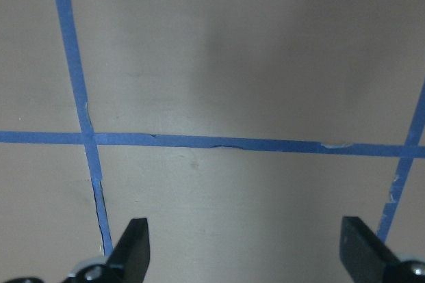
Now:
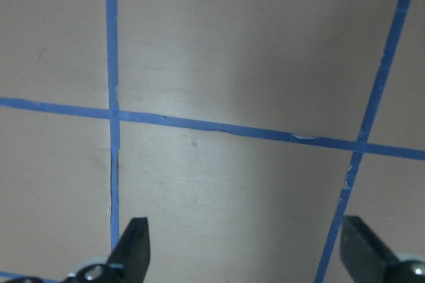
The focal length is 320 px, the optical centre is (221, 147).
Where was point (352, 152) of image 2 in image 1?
[398, 158]
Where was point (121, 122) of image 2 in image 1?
[99, 146]
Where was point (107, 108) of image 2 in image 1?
[79, 131]
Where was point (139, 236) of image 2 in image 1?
on the gripper
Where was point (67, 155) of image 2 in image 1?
[39, 190]
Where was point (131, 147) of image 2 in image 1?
[116, 175]
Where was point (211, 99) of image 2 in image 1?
[210, 108]
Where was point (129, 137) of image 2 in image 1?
[112, 164]
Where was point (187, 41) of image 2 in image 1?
[170, 35]
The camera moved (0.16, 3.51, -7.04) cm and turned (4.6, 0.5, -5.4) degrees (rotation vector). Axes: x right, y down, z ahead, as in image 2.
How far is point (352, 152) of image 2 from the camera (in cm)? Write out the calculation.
In image 1: (398, 158)
Lens distortion: small
With the camera's turn undone = (398, 158) rotated by (-4.6, -0.5, 5.4) degrees = (393, 200)
Disparity in y = 200 - 152 = 48 px
Pixels from centre = 200 - 147 = 53 px
Depth = (focal length × move down - pixels from centre × move ahead) / disparity = (320 × 3.51 - 53 × (-7.04)) / 48 = (1123.2 - (-373.12)) / 48 = 1496.32 / 48 = 31.2 cm
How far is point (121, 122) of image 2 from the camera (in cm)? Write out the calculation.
In image 1: (99, 146)
Lens distortion: small
With the camera's turn undone = (99, 146) rotated by (-4.6, -0.5, 5.4) degrees = (95, 160)
Disparity in y = 160 - 122 = 38 px
Pixels from centre = 160 - 147 = 13 px
Depth = (focal length × move down - pixels from centre × move ahead) / disparity = (320 × 3.51 - 13 × (-7.04)) / 38 = (1123.2 - (-91.52)) / 38 = 1214.72 / 38 = 32.0 cm
